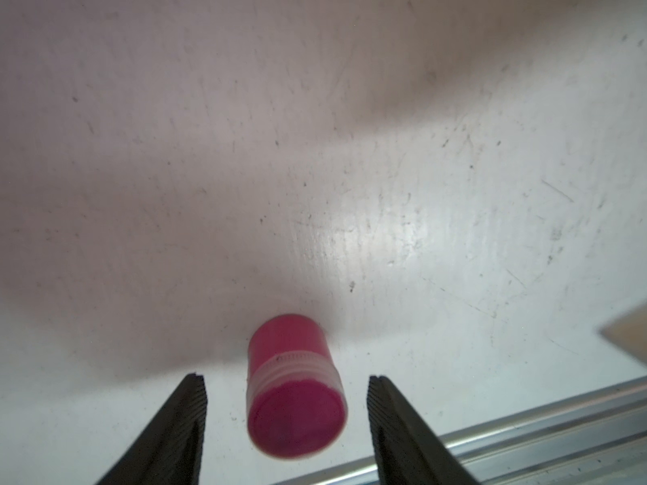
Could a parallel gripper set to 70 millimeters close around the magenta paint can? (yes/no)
Yes.
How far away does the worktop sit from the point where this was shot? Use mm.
94
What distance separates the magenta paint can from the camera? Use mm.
84
